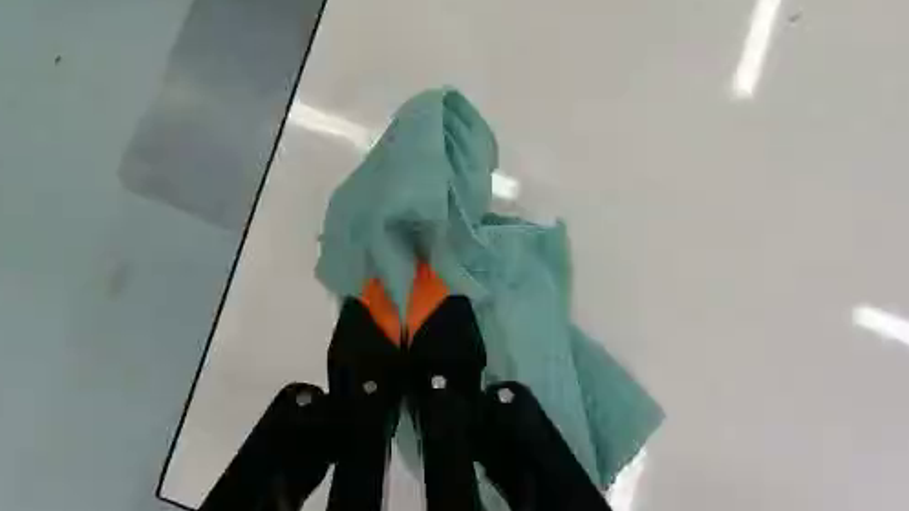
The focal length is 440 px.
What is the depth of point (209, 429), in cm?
25.3
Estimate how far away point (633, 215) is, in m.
0.266
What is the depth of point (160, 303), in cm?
104.8
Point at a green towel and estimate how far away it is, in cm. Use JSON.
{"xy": [414, 200], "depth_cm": 18.8}
